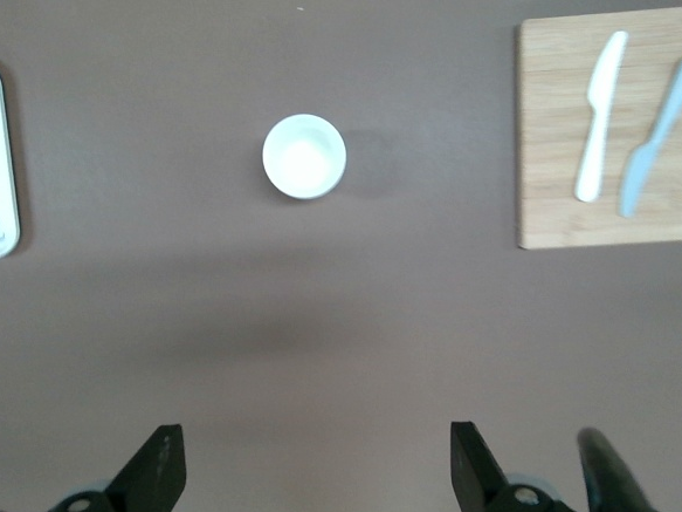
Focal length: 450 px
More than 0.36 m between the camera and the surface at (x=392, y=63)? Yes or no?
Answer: yes
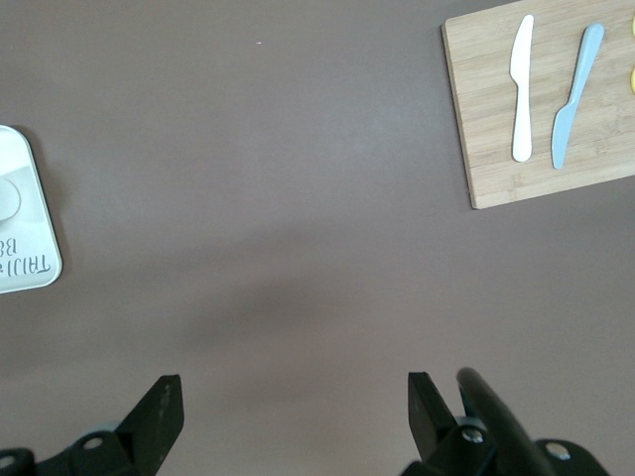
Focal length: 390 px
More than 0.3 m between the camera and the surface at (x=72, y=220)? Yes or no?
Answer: yes
